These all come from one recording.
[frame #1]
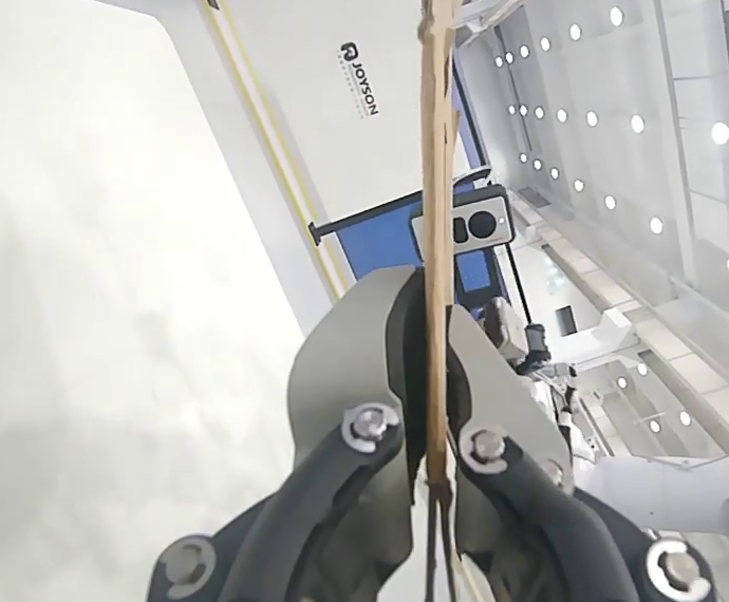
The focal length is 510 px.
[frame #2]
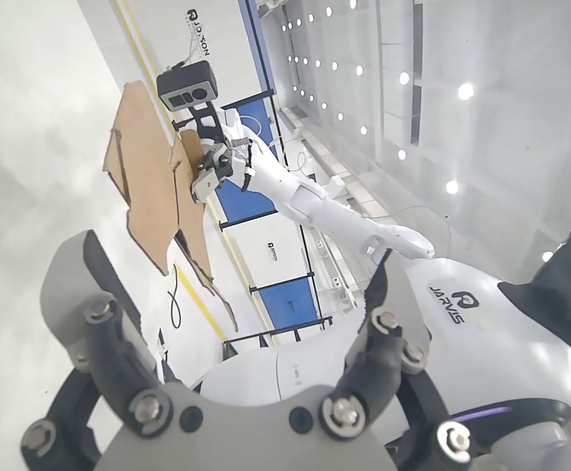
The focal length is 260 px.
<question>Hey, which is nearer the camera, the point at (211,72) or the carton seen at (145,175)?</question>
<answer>carton seen at (145,175)</answer>
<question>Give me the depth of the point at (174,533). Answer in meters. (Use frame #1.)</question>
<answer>0.36</answer>
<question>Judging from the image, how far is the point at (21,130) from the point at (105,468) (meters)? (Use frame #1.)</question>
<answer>0.22</answer>
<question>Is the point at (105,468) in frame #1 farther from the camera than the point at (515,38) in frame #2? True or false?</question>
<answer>False.</answer>
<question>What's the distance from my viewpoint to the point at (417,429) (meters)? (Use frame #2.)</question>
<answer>0.07</answer>
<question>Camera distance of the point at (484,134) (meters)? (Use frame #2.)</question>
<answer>3.70</answer>
